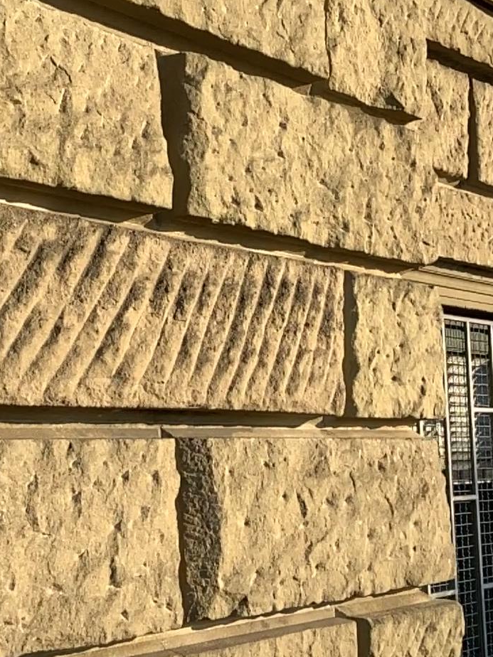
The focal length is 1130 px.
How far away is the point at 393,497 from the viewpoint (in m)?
3.35

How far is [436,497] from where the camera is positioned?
11.6 ft

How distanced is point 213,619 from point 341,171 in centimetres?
138

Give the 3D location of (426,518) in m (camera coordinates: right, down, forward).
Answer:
(0.55, 0.58, 3.48)

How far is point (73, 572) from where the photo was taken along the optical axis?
249 centimetres

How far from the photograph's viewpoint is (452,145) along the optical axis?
14.8 feet

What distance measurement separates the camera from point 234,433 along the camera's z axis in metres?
2.94

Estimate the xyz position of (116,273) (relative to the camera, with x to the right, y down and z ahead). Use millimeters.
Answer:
(-301, -128, 2635)

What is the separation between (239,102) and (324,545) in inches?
48.7

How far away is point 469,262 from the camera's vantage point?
4593 mm

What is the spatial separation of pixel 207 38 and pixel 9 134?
772 mm

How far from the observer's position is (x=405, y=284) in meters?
3.60

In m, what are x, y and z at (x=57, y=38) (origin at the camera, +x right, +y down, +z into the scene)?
(-0.44, -0.67, 2.61)

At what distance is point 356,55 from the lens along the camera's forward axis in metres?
3.60

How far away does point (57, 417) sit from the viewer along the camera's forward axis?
8.33 feet
